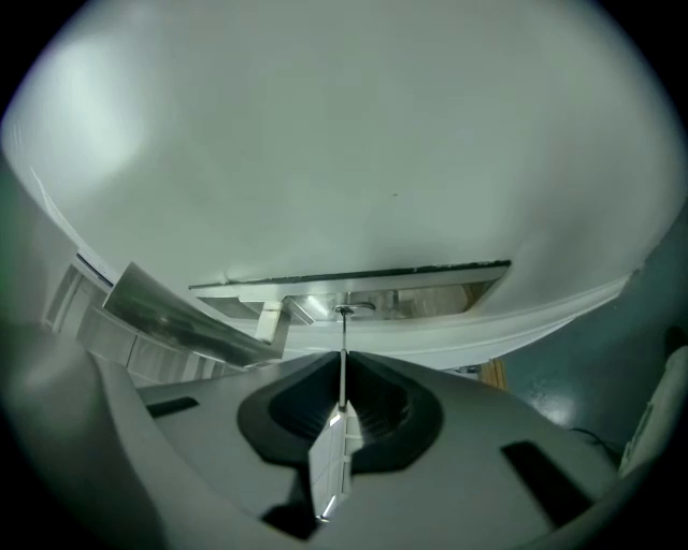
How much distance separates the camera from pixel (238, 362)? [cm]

It's 10.0cm away.

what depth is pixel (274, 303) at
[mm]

Roughly 136mm.

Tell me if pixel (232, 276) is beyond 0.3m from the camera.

No.

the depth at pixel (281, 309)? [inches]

Looks like 5.5in.

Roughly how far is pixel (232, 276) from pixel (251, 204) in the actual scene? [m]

Approximately 0.074m.

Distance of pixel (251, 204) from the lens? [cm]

The depth is 6.5cm.

